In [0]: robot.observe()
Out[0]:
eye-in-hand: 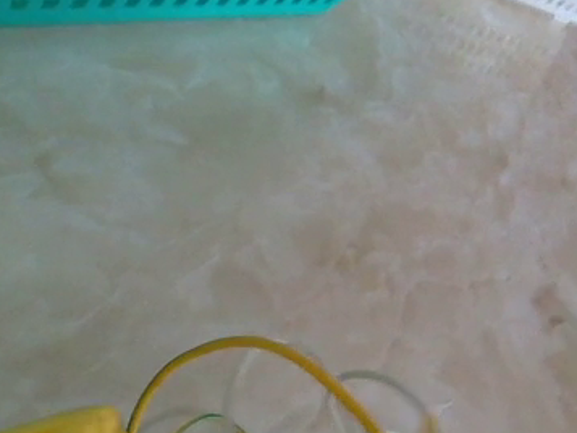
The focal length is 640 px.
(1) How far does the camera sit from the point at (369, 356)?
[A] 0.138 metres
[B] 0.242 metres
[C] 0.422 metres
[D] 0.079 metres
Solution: [B] 0.242 metres
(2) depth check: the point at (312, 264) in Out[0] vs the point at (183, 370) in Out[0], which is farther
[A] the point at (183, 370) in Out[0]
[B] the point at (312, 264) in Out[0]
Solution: [B] the point at (312, 264) in Out[0]
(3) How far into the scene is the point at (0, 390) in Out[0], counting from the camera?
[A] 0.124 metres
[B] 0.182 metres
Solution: [B] 0.182 metres
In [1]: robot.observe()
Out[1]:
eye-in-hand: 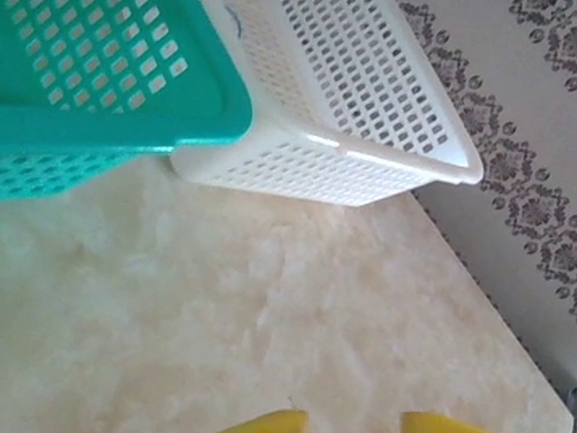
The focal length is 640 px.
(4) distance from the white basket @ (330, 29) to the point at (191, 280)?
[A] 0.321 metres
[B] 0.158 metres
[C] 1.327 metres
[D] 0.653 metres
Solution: [A] 0.321 metres
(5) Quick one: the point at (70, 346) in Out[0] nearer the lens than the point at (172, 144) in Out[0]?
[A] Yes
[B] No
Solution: [A] Yes
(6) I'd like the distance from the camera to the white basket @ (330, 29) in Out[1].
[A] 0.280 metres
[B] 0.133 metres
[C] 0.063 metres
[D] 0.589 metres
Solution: [D] 0.589 metres
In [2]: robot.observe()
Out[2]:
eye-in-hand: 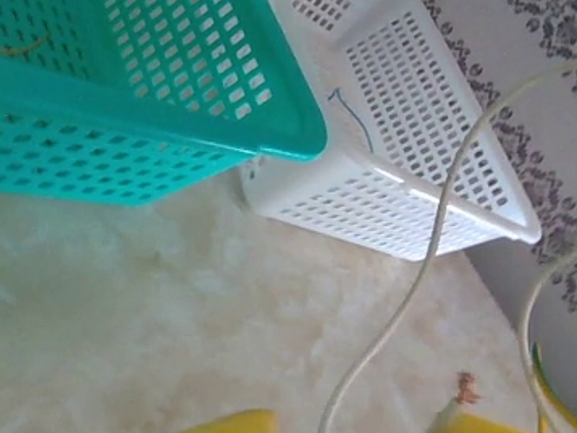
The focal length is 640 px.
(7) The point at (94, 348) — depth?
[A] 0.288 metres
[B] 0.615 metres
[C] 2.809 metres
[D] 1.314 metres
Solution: [A] 0.288 metres
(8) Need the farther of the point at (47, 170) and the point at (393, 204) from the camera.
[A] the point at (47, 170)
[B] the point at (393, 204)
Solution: [B] the point at (393, 204)
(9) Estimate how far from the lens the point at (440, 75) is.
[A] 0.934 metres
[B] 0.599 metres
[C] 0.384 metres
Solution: [B] 0.599 metres
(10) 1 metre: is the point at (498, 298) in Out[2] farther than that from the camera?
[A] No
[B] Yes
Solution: [A] No
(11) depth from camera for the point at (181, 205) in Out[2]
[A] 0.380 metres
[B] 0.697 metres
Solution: [A] 0.380 metres
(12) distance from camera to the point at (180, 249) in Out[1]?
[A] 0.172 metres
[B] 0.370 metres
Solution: [B] 0.370 metres
